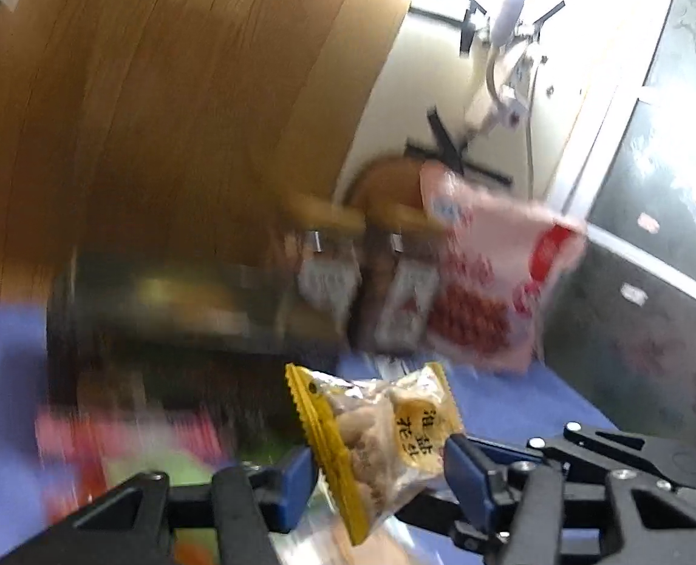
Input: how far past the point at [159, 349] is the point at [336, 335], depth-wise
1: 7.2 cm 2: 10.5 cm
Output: 1: 7.2 cm
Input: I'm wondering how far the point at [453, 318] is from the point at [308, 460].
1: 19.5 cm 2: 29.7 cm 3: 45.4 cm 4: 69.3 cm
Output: 3: 45.4 cm
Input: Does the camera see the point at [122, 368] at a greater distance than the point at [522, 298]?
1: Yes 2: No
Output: 2: No
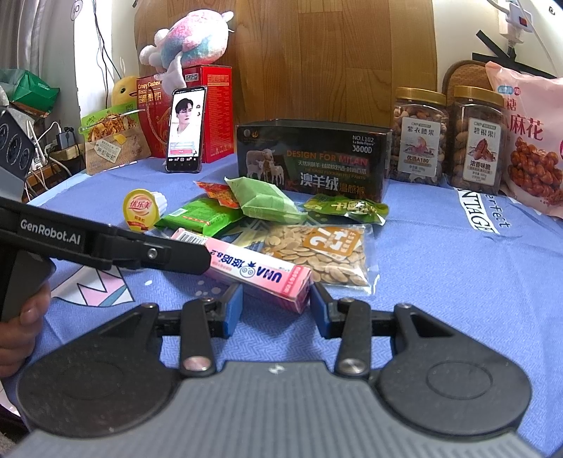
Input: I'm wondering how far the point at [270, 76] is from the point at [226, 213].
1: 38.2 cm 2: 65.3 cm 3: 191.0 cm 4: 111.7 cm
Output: 1: 38.2 cm
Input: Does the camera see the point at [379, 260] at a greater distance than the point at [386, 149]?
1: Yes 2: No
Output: 2: No
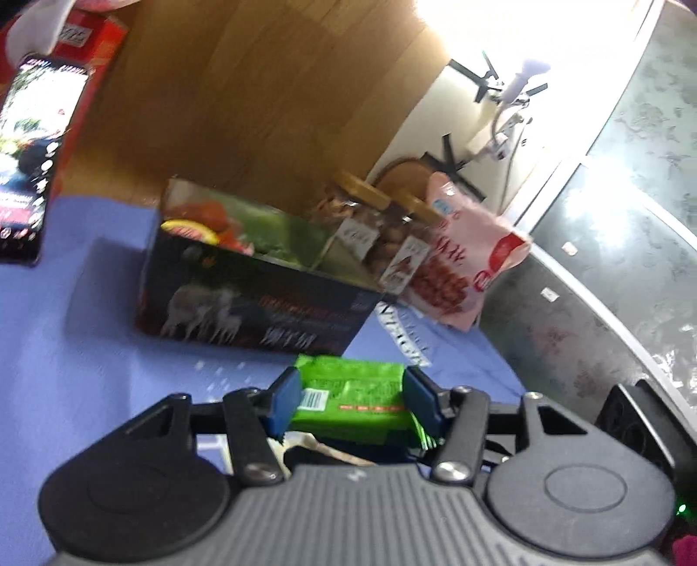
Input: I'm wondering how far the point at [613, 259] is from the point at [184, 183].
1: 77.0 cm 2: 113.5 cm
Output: 1: 77.0 cm
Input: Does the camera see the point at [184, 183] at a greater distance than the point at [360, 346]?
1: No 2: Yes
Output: 1: No
